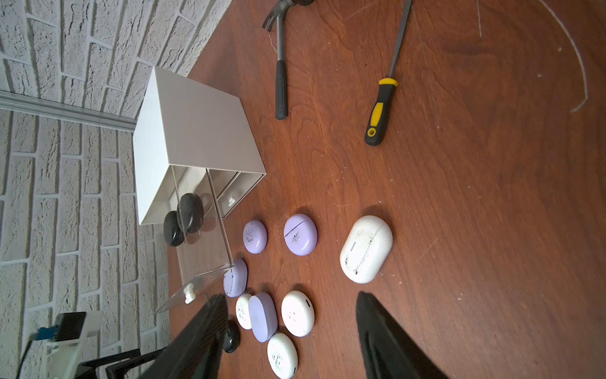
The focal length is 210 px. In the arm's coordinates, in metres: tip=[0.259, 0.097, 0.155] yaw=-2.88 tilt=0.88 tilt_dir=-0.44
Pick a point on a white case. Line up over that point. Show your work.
White case: at (365, 250)
Where the gripper would land: (399, 250)
Error right in the image: about -0.024 m
Error up in the image: about 0.001 m
Image right, in the arm's axes = (cos(yaw), sin(yaw)) = (cos(-2.88), sin(-2.88)) = (-0.966, -0.259)
Image up, in the arm's axes = (-sin(yaw), cos(yaw)) = (0.259, -0.966)
Move = error right * image right + error up * image up = -0.024 * (-0.966, -0.259) + 0.001 * (0.259, -0.966) = (0.023, 0.005) m
Goal = tip + move = (0.259, 0.097) + (0.023, 0.005) = (0.282, 0.102) m
Length of the move = sqrt(0.023^2 + 0.005^2) = 0.024 m
Lined up before the move (within 0.02 m)? 0.024 >= 0.02, so no
